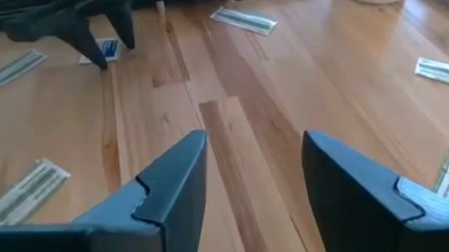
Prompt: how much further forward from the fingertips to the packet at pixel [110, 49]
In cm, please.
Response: 36.6 cm

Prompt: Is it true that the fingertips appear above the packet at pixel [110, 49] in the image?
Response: No

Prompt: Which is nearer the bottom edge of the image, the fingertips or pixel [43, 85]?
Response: The fingertips

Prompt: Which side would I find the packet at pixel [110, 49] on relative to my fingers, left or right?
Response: Left

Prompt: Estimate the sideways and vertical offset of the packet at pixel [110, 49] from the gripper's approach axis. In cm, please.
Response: Left: 15.9 cm / down: 7.5 cm

